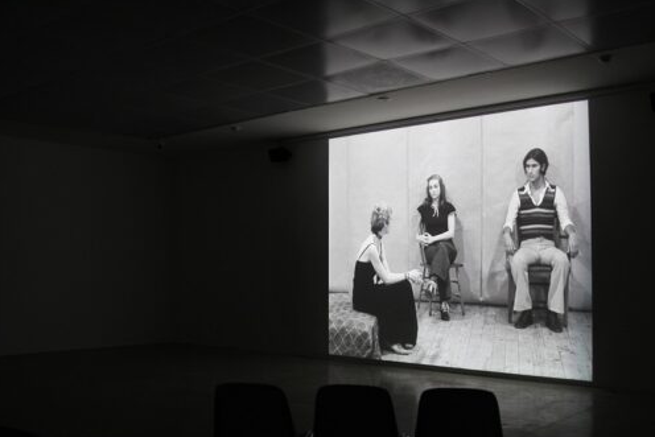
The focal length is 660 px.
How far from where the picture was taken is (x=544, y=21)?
16.7 feet

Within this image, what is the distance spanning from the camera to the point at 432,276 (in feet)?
26.8

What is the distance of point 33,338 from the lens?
9.88 metres

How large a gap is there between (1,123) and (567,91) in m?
7.13

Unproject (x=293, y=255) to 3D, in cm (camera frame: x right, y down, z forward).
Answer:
(-50, 55, 984)

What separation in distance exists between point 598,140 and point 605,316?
6.22 feet

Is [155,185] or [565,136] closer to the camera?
[565,136]

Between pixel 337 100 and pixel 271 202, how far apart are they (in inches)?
118

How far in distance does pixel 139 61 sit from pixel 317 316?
4.63 m

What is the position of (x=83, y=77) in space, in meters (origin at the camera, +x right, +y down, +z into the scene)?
(-2.40, -1.39, 6.74)

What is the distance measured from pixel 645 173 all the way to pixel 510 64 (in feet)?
6.41

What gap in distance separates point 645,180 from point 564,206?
0.87m

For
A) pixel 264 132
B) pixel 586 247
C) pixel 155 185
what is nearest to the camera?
pixel 586 247

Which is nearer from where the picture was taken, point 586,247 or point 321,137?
point 586,247

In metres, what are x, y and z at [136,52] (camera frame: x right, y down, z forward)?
(-1.66, -1.44, 5.94)

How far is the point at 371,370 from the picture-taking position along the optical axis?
820cm

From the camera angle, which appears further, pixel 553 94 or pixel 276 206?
pixel 276 206

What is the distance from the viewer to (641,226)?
6.68 meters

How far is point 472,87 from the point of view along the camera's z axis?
22.9 feet

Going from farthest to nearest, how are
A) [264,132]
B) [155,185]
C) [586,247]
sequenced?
[155,185] → [264,132] → [586,247]

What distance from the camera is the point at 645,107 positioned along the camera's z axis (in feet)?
22.1

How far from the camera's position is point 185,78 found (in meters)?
6.74

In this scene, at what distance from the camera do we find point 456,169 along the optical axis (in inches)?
317
